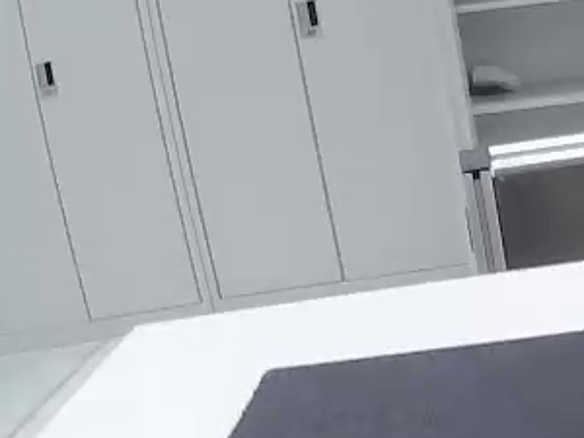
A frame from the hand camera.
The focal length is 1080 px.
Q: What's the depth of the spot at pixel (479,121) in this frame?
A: ~4.04 m
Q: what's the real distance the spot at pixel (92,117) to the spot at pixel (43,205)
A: ~0.44 m
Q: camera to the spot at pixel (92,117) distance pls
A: ~4.14 m
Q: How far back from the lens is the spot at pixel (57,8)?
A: ~4.06 m
